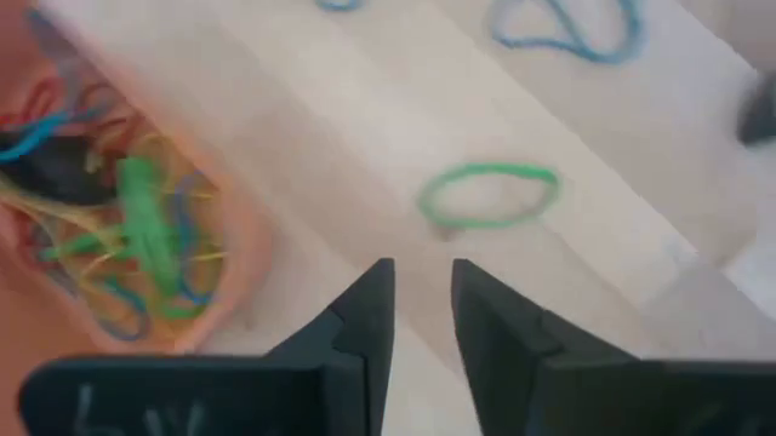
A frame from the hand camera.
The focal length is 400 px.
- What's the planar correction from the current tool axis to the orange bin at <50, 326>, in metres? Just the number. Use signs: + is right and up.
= -0.190, -0.073
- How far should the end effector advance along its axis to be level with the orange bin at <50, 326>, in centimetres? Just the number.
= 7.8
